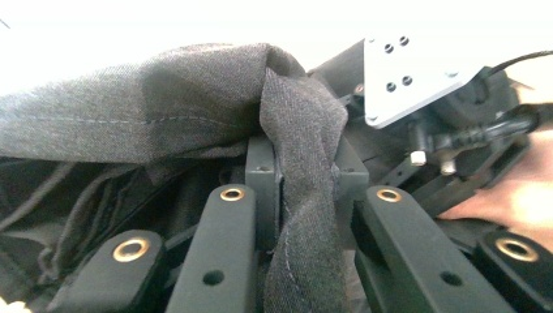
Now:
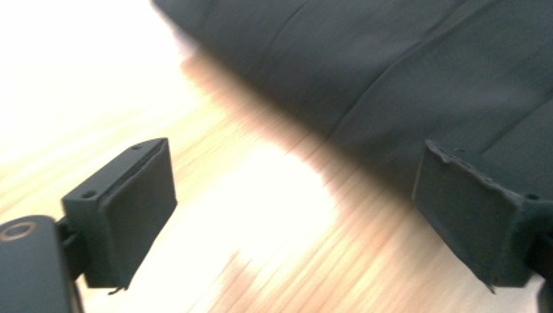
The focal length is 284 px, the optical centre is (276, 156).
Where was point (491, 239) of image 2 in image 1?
on the gripper
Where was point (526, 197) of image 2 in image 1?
on the gripper
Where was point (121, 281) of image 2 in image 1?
on the gripper
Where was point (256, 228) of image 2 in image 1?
out of view
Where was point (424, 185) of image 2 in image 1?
on the gripper
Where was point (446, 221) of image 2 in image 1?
on the gripper
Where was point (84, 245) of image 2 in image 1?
on the gripper
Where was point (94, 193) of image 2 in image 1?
on the gripper
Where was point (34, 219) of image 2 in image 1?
on the gripper
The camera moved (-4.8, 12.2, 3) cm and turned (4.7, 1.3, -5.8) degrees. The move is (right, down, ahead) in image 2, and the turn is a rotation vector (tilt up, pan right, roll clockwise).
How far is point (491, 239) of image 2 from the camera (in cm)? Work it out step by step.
Same point in image 1: it moves with the camera, so can't triangulate
Depth by eye ~ 6.8 cm
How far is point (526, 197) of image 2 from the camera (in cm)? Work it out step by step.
Same point in image 1: it moves with the camera, so can't triangulate
Depth by eye ~ 6.2 cm
